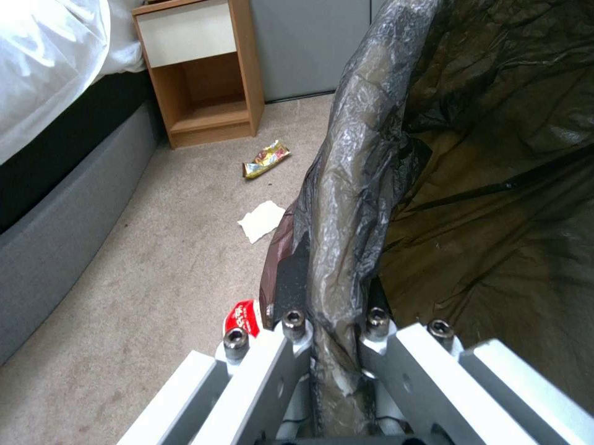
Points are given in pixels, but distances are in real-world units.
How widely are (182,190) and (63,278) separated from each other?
0.376m

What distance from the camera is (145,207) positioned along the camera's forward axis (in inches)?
37.82

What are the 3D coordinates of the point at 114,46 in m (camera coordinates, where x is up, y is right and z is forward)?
(0.434, -0.583, 0.961)

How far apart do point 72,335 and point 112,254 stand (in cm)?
20.5

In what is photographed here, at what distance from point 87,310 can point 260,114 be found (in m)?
0.850

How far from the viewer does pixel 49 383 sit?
59.4 centimetres

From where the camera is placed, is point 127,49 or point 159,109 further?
point 159,109

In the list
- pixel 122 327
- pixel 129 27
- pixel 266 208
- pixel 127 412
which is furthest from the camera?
pixel 129 27

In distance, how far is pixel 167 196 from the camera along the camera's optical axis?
0.988 metres

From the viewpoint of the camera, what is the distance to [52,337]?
669mm

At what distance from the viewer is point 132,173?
1.021 meters

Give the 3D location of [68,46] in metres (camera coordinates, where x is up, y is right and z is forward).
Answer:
(0.332, -0.558, 0.734)

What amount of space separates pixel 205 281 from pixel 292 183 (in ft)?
1.198

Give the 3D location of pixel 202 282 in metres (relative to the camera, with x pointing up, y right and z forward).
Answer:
(-0.101, -0.224, 0.723)

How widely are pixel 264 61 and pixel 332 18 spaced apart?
31.9 cm

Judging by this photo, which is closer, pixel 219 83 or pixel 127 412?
pixel 127 412

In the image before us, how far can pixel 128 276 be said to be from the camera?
0.766m

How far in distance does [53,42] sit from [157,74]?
17.70 inches

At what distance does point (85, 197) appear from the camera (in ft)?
2.671

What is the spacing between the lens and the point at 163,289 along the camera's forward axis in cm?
72.3

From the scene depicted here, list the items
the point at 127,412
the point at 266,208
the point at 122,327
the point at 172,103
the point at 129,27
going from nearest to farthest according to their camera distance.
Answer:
the point at 127,412 < the point at 122,327 < the point at 266,208 < the point at 129,27 < the point at 172,103

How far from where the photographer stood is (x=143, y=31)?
3.426 feet
